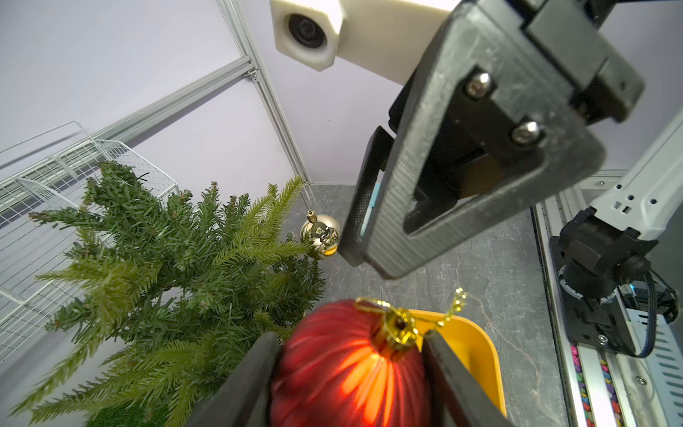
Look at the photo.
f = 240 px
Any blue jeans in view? nope
So how far away from us is the spot at pixel (301, 44) in this picture? Around 112 mm.
In the actual world, the spot at pixel (206, 71) is how far from the spot at pixel (439, 81)? About 727 mm, straight-line.
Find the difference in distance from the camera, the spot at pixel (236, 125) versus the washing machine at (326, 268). I can't answer that: there isn't a washing machine in the photo.
